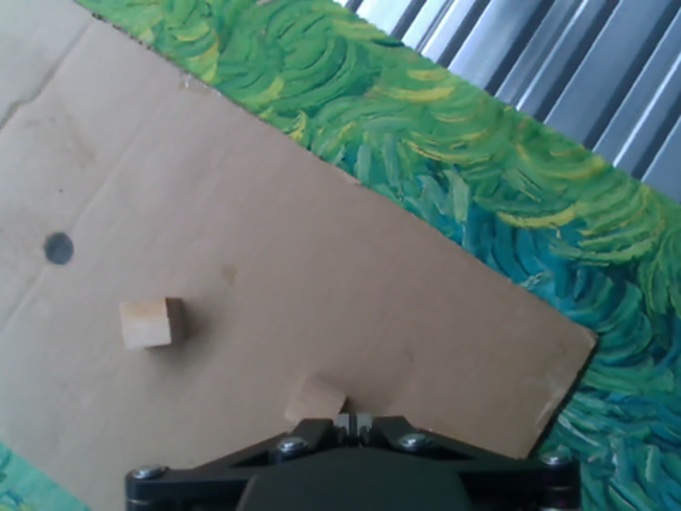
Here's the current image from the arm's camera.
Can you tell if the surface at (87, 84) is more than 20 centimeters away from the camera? yes
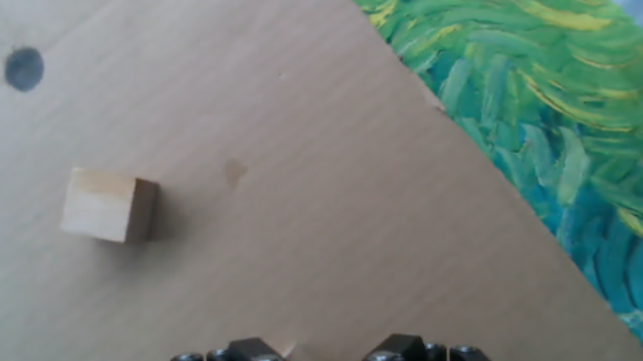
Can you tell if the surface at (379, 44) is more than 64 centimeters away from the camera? no
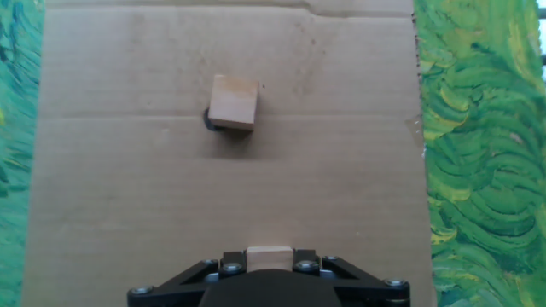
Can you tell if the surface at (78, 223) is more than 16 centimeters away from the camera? yes
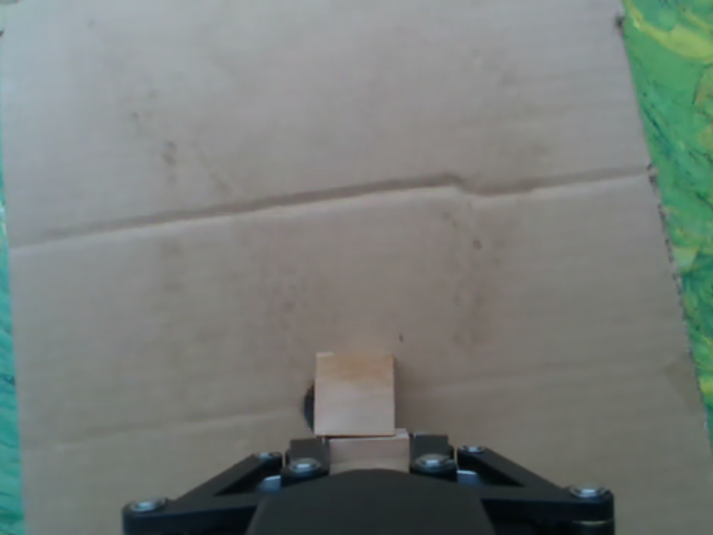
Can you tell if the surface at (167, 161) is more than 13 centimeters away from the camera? yes
